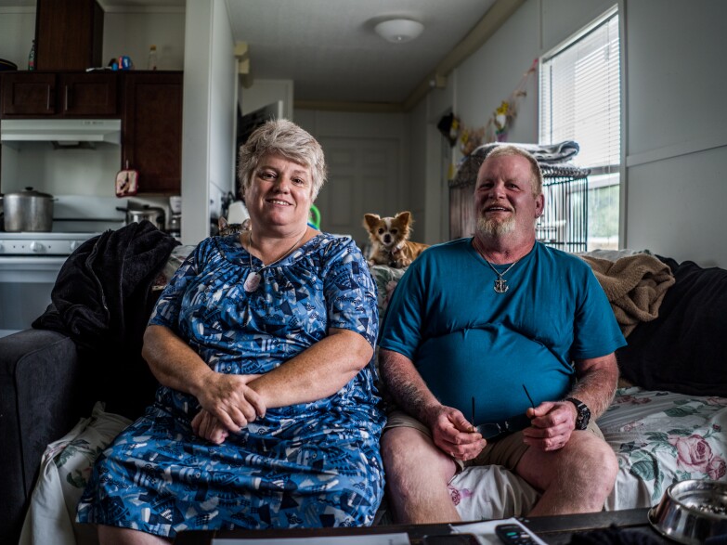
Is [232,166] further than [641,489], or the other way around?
[232,166]

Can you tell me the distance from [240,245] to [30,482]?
29.0 inches

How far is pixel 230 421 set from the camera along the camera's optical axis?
1.23 m

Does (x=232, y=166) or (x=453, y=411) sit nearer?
(x=453, y=411)

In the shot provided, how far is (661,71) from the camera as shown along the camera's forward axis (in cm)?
276

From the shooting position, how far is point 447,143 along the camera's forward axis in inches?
254

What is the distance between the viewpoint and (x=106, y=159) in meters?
4.76

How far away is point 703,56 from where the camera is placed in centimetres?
247

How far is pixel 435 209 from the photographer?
667 cm

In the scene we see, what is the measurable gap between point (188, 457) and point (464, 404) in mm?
679

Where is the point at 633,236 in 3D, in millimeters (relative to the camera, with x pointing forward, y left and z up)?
(3003, -1388, 186)

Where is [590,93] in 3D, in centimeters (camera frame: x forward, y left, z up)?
(352, -137, 108)

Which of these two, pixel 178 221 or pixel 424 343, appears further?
pixel 178 221

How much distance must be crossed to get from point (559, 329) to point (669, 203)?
1553 mm

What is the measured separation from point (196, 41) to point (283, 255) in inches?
123

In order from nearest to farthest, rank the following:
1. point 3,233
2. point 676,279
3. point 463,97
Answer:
1. point 676,279
2. point 3,233
3. point 463,97

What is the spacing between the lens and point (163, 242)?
1960mm

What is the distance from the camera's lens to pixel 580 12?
11.6 ft

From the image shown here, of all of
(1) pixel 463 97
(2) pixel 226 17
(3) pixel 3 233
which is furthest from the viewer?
(1) pixel 463 97

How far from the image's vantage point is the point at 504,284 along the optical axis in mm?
1592

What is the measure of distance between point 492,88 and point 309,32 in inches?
66.8

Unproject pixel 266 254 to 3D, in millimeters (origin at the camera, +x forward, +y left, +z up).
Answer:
(1529, 255, 46)

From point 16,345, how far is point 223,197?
154 inches
